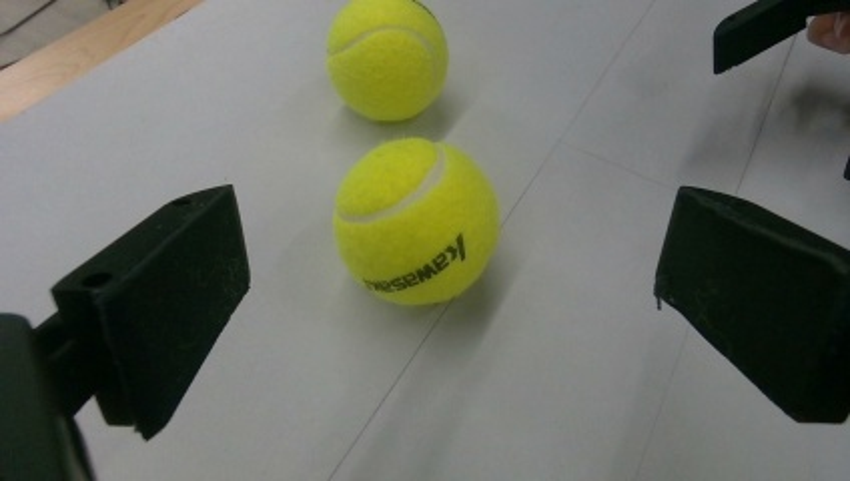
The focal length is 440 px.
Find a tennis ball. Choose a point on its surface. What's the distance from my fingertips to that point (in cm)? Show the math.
Where the fingertips would meet: pixel (443, 221), depth ≈ 10.8 cm
Tennis ball: pixel (417, 209), depth ≈ 14.7 cm
Forward = object depth - fingertip depth = 14.7 - 10.8 = 3.9 cm
Right of the fingertips ≈ -0.7 cm
Down from the fingertips ≈ -0.6 cm
Straight-line distance = sqrt(forward^2 + right^2 + down^2) = sqrt(3.9^2 + (-0.7)^2 + (-0.6)^2) = 4.0 cm
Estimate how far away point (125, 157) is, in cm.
25.1
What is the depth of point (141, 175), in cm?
24.3
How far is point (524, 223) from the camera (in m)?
0.218
